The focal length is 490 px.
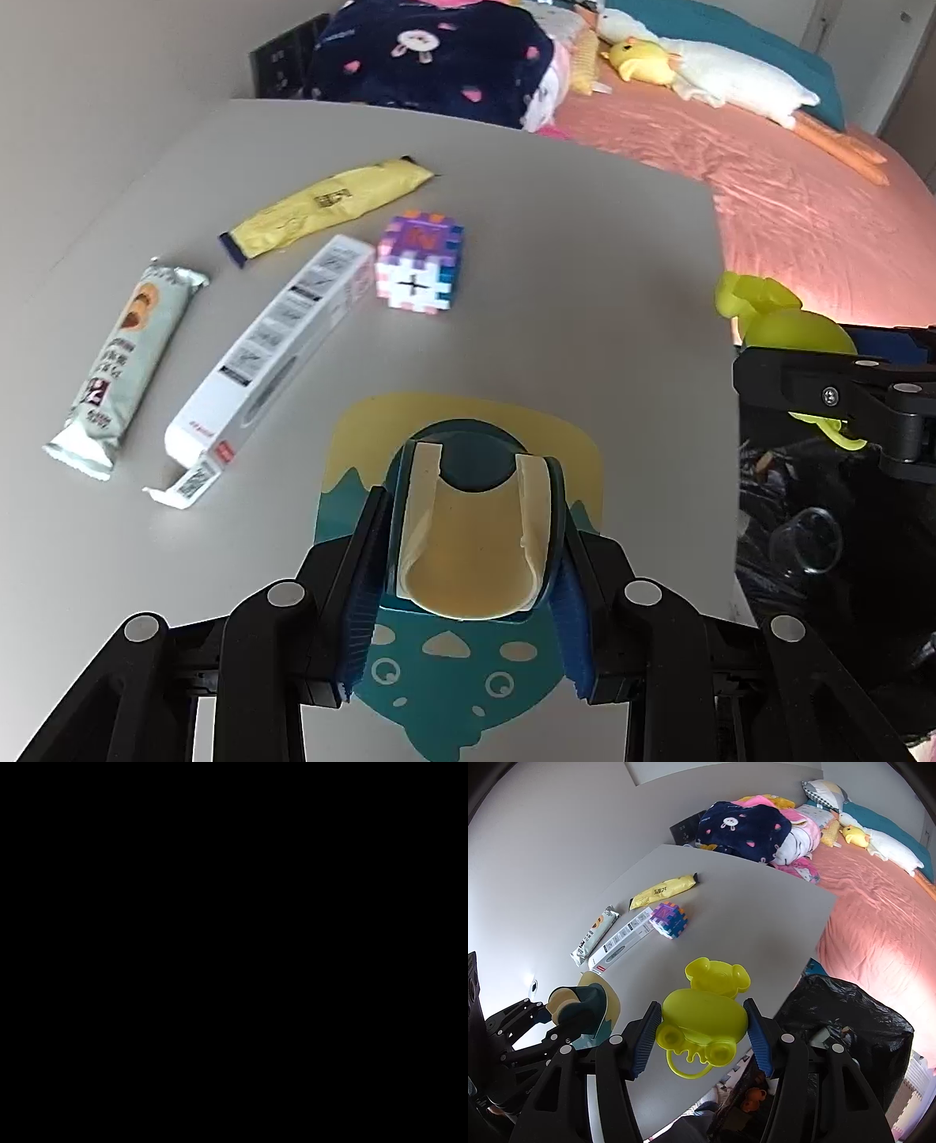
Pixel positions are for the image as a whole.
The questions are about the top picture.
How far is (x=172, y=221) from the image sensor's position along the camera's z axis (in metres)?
0.30

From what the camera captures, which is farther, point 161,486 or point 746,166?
point 746,166

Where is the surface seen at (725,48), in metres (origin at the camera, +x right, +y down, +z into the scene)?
(0.829, -1.085, 1.146)

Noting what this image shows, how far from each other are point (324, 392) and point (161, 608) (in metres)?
0.14

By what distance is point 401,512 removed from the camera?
88 millimetres

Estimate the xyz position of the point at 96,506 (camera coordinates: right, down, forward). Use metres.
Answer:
(-0.191, 0.062, 0.191)

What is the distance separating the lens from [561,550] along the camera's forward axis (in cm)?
8.9

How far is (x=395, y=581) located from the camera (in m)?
0.09

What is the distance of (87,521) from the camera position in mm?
185

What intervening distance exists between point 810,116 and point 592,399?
5.923 ft

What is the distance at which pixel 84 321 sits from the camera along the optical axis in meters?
0.25

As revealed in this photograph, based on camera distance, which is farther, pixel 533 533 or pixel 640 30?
pixel 640 30

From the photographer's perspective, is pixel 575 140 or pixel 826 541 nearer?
pixel 826 541

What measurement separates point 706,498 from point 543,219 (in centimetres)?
21.1

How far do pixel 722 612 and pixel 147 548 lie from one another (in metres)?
0.27

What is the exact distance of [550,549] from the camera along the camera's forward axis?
8.8 cm

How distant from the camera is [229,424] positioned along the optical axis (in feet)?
0.65
